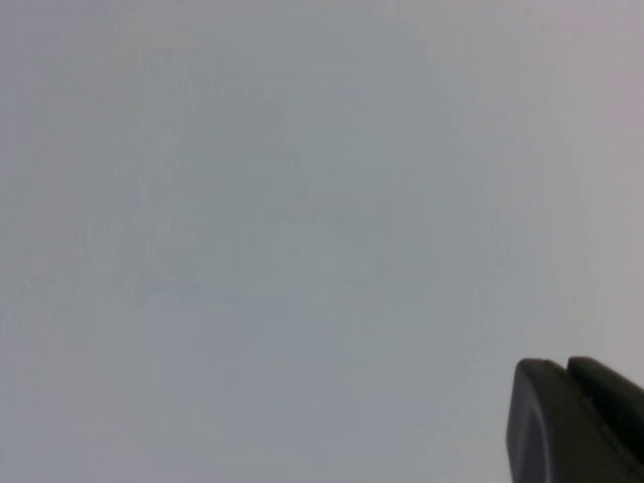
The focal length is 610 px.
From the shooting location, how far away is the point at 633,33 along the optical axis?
0.493m

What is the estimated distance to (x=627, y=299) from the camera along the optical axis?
51.2 centimetres

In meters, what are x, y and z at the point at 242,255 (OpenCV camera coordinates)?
(-0.065, 0.005, 0.520)

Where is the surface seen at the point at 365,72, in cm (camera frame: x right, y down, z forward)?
(3.9, -14.6, 50.3)

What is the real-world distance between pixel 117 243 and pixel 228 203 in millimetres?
102

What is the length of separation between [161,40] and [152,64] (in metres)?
0.021

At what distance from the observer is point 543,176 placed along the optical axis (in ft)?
1.662

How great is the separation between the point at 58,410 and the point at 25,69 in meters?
0.292

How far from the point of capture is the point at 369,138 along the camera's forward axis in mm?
508

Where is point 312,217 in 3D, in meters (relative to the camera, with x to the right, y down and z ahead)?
(-0.005, -0.027, 0.515)

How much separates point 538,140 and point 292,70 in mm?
211

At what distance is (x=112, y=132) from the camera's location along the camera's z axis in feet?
1.690

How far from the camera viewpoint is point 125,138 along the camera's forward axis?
51.5cm

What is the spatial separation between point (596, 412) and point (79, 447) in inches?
20.96

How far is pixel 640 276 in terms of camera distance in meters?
0.510

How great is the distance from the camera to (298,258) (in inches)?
20.42

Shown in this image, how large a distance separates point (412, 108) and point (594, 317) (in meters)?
0.232

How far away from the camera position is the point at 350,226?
1.689 feet
